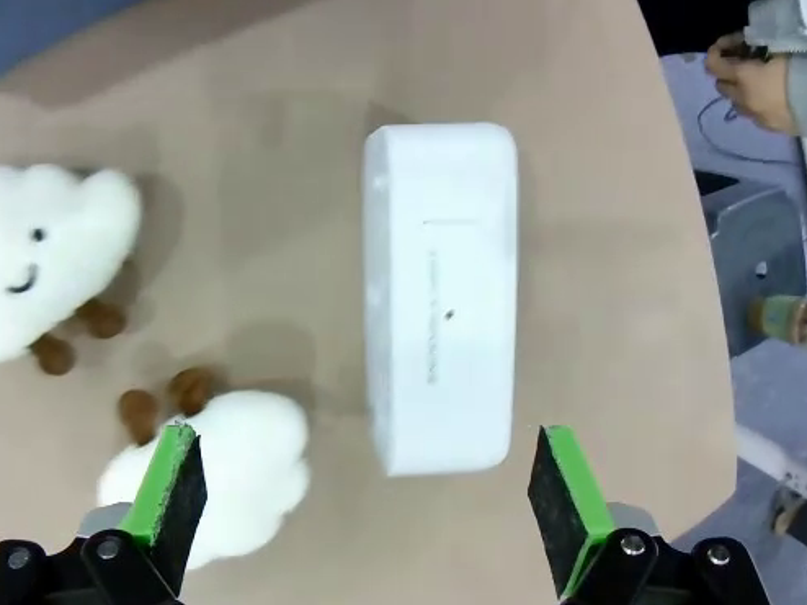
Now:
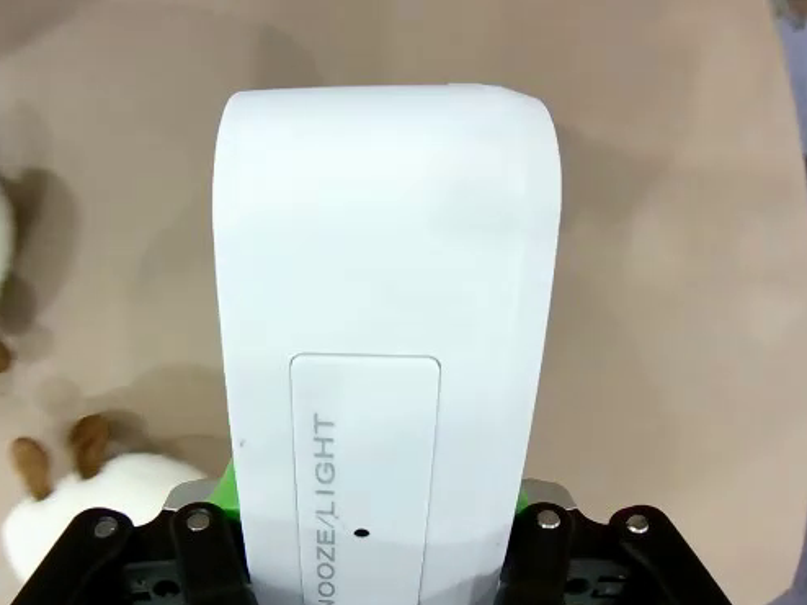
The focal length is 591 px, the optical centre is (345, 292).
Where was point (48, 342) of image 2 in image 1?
[150, 311]
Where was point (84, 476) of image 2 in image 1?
[187, 415]
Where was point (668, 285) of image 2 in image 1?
[600, 244]
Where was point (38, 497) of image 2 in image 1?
[141, 443]
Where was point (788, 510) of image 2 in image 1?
[716, 420]
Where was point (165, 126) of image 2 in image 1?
[253, 142]
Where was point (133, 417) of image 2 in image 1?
[219, 369]
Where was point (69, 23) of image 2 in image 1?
[175, 62]
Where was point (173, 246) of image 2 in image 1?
[259, 229]
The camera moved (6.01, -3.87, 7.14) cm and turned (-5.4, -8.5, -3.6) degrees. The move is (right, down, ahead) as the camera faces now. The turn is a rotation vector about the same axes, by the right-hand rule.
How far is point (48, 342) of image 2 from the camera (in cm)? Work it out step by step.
Match in image 1: (150, 311)
Lens distortion: too large to triangulate
Estimated depth ~ 20.2 cm
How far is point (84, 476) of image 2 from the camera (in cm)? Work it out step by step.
Match in image 1: (187, 415)
Lens distortion: too large to triangulate
Estimated depth ~ 18.7 cm
